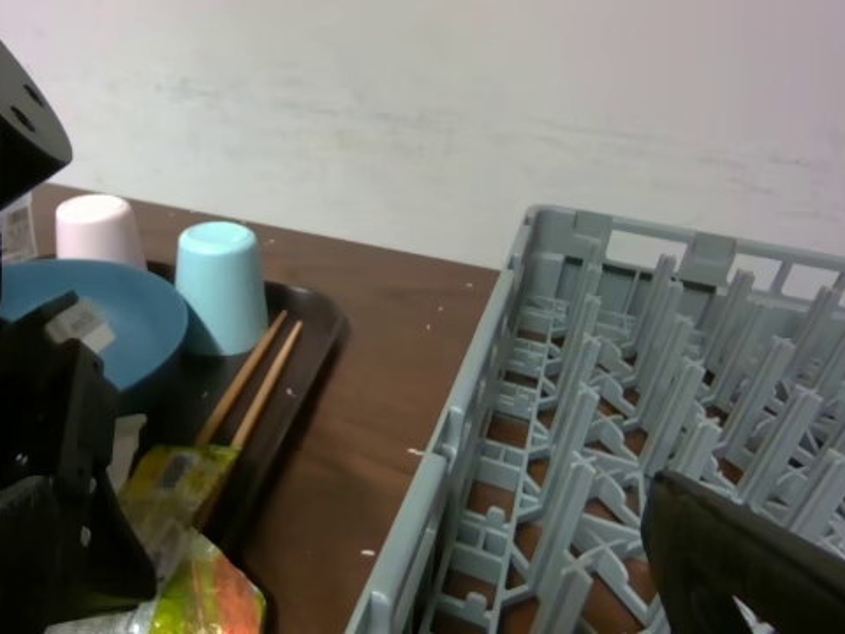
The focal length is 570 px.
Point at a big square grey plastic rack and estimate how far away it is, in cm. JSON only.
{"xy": [659, 367], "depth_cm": 36.5}
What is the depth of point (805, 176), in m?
0.49
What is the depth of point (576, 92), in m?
0.52
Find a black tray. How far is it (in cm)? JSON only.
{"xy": [205, 372], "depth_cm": 41.3}
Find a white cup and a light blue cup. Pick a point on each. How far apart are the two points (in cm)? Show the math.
White cup: pixel (95, 219), depth ~ 44.0 cm
Light blue cup: pixel (220, 284), depth ~ 40.8 cm
Offset across the image ~ 11.7 cm
Depth offset = 44.0 - 40.8 = 3.2 cm
Straight-line distance = sqrt(offset across the image**2 + depth offset**2) = sqrt(11.7**2 + 3.2**2) = 12.1 cm
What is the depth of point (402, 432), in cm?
37.5
